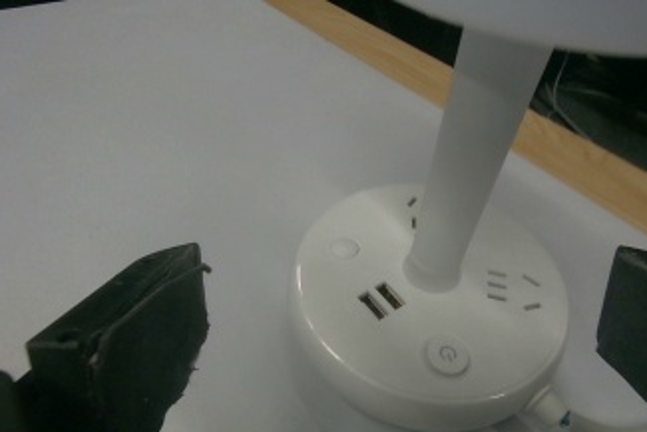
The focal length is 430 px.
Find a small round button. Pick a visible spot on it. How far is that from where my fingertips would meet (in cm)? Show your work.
Where the fingertips would meet: pixel (391, 271), depth ≈ 11.2 cm
Small round button: pixel (446, 355), depth ≈ 15.4 cm
Ahead = object depth − fingertip depth = 15.4 − 11.2 = 4.2 cm
Right of the fingertips ≈ 2.3 cm
Down from the fingertips ≈ 3.3 cm
Total distance = √(ahead² + right² + down²) = √(4.2² + 2.3² + 3.3²) = 5.8 cm
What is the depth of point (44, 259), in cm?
20.6
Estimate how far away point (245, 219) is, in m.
0.235
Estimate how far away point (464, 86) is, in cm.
11.7
